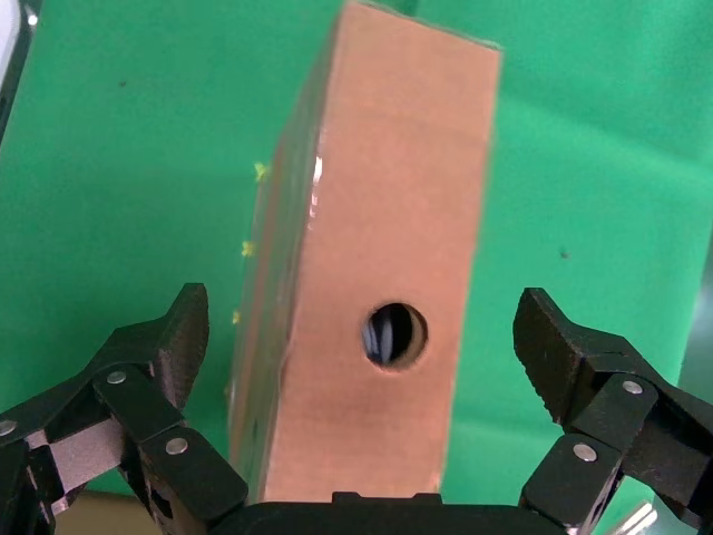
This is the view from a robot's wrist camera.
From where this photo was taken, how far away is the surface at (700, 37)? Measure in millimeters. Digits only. 467
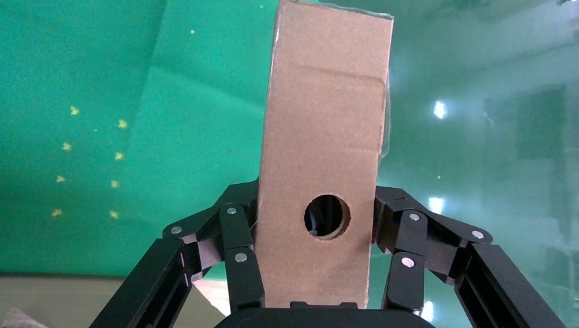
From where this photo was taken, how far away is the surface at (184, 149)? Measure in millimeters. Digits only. 577
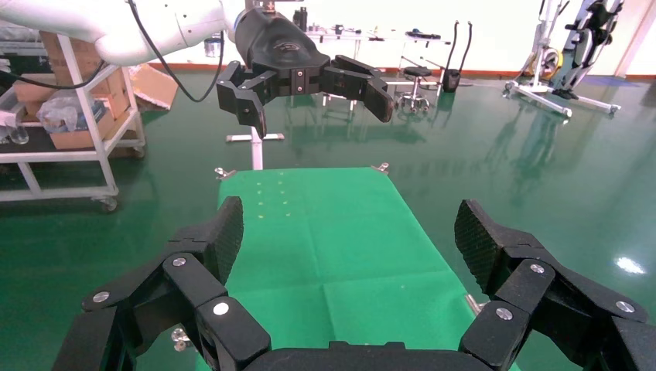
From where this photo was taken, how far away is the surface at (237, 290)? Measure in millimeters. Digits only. 858
